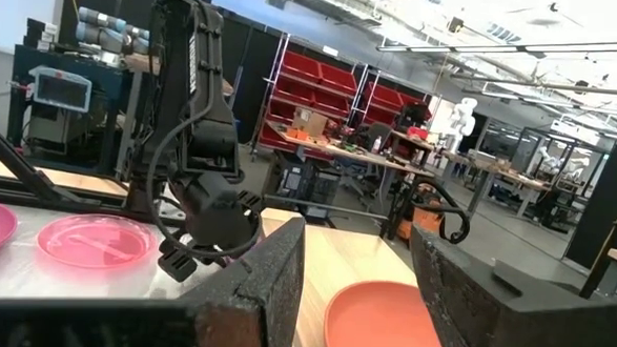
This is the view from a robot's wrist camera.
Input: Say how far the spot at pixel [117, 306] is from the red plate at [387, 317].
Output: approximately 30.6 cm
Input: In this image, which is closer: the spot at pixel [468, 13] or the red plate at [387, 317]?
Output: the red plate at [387, 317]
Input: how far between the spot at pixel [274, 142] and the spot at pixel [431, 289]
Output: approximately 383.1 cm
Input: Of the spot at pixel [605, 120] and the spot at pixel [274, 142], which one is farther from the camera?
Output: the spot at pixel [605, 120]
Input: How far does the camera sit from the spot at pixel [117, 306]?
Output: approximately 3.6 cm
